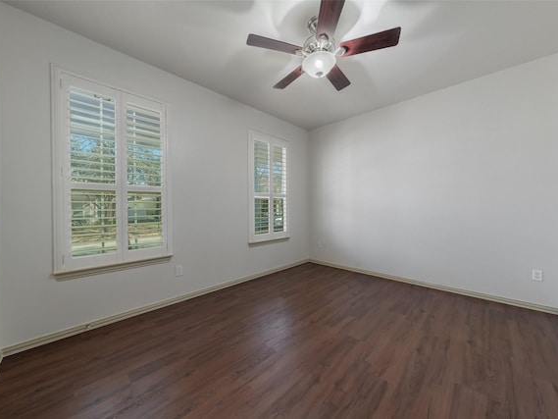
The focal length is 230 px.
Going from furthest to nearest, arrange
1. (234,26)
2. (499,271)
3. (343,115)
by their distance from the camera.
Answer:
1. (343,115)
2. (499,271)
3. (234,26)

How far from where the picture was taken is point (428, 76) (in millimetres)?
2719

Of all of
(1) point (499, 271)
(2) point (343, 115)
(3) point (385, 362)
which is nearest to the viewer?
(3) point (385, 362)

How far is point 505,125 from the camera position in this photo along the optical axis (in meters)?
2.61

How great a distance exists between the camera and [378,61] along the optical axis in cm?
243

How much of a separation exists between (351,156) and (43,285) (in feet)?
13.9

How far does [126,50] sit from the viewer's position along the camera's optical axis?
2.38 metres

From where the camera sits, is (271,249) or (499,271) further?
(271,249)

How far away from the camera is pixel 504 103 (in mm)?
2614

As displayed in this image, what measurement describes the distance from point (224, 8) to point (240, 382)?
2.82m

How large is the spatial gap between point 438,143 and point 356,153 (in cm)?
124

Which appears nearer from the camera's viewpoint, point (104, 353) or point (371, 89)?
point (104, 353)

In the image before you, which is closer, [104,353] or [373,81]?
[104,353]

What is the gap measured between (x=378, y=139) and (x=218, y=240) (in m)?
3.01

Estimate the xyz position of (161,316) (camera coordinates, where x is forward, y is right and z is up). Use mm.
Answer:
(2482, -1260, -1153)

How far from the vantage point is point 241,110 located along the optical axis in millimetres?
3524

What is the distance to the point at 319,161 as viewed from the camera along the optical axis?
4.58 metres

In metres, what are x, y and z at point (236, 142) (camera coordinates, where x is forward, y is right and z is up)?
(3.48, -0.63, 1.02)

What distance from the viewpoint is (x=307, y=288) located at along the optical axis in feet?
10.6

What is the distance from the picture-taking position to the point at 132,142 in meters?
2.48

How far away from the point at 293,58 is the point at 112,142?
2063 millimetres

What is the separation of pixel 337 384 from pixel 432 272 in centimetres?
248

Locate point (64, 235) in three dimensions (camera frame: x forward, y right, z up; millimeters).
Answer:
(2095, -1920, -230)
